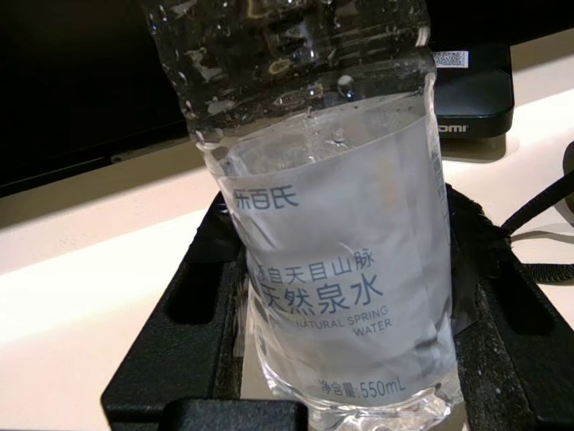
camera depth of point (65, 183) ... 28.0 cm.
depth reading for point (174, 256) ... 21.8 cm.
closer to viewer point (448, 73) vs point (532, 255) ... Point (532, 255).
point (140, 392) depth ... 6.7 cm.
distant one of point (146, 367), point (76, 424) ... Point (76, 424).
